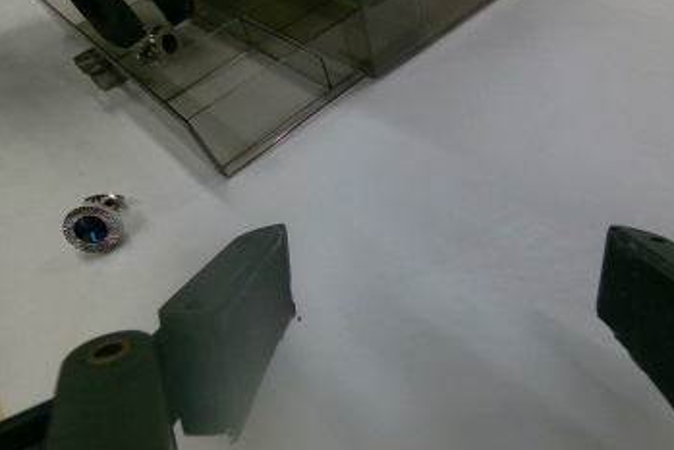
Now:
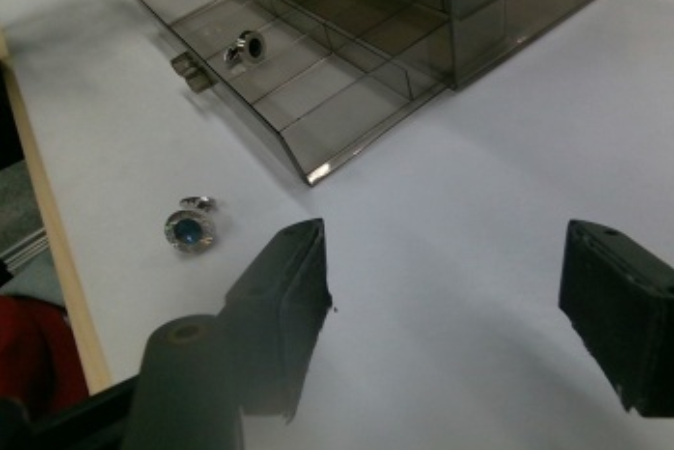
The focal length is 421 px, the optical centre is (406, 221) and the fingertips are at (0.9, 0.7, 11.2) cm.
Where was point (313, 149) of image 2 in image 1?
[230, 141]
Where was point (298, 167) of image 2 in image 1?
[213, 159]
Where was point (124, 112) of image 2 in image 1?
[22, 114]
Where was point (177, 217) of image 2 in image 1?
[77, 214]
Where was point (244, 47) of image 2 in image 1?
[157, 42]
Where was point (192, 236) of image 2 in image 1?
[95, 235]
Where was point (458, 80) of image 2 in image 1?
[376, 68]
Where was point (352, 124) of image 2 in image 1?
[270, 114]
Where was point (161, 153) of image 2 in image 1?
[64, 154]
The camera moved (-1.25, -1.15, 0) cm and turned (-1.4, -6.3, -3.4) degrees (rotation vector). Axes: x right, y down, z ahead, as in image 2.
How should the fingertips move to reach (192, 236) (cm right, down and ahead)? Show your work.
Same point in image 1: (95, 235)
Lens distortion: small
Corrected for the turn = (95, 235) rotated by (1.4, 6.3, 3.4) degrees = (161, 208)
Disparity in x = 161 - 192 = -31 px
Pixels from centre = 161 - 406 = -245 px
Depth = (focal length * move right - pixels from centre * move ahead) / disparity = (421 * (-1.25) - (-245) * 0) / (-31) = (-526.25 - 0) / (-31) = -526.25 / (-31) = 17.0 cm
Right of the camera = (x - centre x) * depth / focal length = (192 - 406) * 17.0 / 421 = -8.6 cm
Down from the camera = (y - centre y) * depth / focal length = (236 - 221) * 17.0 / 421 = 0.6 cm
From the fingertips = (right, down, depth) - fingertips = (-8.6, 0.6, 17.0) - (0.9, 0.7, 11.2) = (-9.5, -0.1, 5.8) cm
Between the fingers? no
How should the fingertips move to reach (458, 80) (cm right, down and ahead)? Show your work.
Same point in image 1: (376, 68)
Lens distortion: small
Corrected for the turn = (376, 68) rotated by (1.4, 6.3, 3.4) degrees = (432, 56)
Disparity in x = 432 - 458 = -26 px
Pixels from centre = 432 - 406 = 26 px
Depth = (focal length * move right - pixels from centre * move ahead) / disparity = (421 * (-1.25) - 26 * 0) / (-26) = (-526.25 - 0) / (-26) = -526.25 / (-26) = 20.2 cm
Right of the camera = (x - centre x) * depth / focal length = (458 - 406) * 20.2 / 421 = 2.5 cm
Down from the camera = (y - centre y) * depth / focal length = (80 - 221) * 20.2 / 421 = -6.8 cm
From the fingertips = (right, down, depth) - fingertips = (2.5, -6.8, 20.2) - (0.9, 0.7, 11.2) = (1.6, -7.5, 9.0) cm
Between the fingers? no
